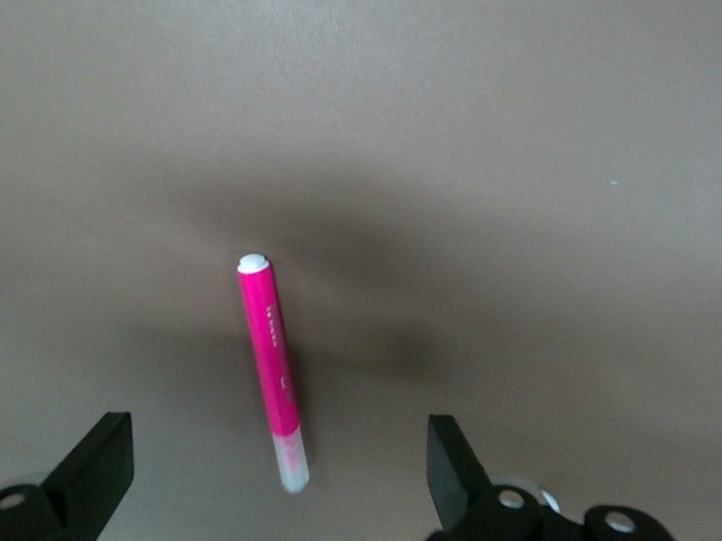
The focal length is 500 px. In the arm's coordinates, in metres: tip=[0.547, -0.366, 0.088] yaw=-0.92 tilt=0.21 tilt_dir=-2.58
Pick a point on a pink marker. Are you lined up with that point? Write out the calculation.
Pink marker: pixel (255, 276)
Going straight down, the gripper lands at: (296, 306)
Offset right in the picture ~ -0.018 m
Offset up in the picture ~ 0.019 m
Picture right, in the arm's axes = (cos(yaw), sin(yaw)) = (cos(-0.92), sin(-0.92)) = (0.606, -0.796)
Picture up, in the arm's axes = (-sin(yaw), cos(yaw)) = (0.796, 0.606)
Move = offset right * picture right + offset up * picture up = -0.018 * (0.606, -0.796) + 0.019 * (0.796, 0.606) = (0.004, 0.026) m
Target = tip + move = (0.547, -0.366) + (0.004, 0.026) = (0.551, -0.340) m
Distance to move = sqrt(0.004**2 + 0.026**2) = 0.026 m
Lined up (within 0.02 m)? 0.026 >= 0.02, so no
